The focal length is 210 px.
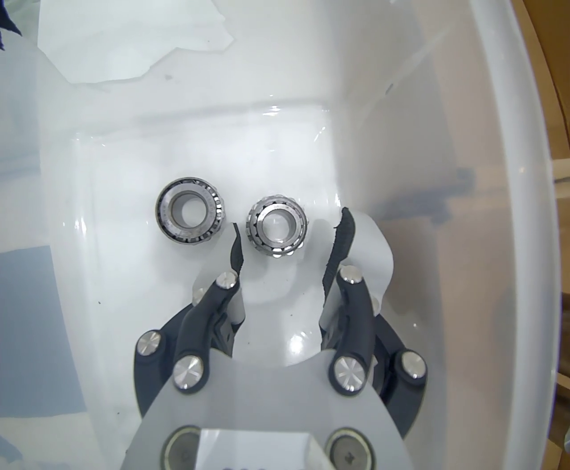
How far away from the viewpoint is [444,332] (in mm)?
72

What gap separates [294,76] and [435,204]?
0.12 meters

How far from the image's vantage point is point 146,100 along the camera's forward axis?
0.13 m

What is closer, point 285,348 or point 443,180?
point 443,180

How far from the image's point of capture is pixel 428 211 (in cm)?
7.5

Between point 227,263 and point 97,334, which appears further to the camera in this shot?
point 97,334

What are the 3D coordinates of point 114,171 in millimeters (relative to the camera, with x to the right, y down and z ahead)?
(-103, -35, 135)

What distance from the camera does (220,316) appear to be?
7.8 centimetres

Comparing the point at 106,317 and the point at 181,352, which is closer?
the point at 181,352

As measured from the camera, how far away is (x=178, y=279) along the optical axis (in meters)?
0.14

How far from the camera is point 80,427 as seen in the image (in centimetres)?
13.0

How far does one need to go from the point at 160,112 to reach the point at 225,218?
0.08 meters

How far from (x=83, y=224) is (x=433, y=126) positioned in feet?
0.63

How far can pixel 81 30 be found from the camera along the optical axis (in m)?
0.14

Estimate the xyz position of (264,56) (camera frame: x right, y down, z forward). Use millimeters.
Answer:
(-7, -112, 138)

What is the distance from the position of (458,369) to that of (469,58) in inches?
3.78

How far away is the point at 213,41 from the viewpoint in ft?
0.45

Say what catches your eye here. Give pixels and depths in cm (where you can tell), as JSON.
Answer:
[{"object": "clear plastic bin", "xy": [502, 187]}, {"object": "larger bearing", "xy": [189, 216], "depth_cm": 12.7}, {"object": "smaller bearing", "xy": [277, 224], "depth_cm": 13.2}]
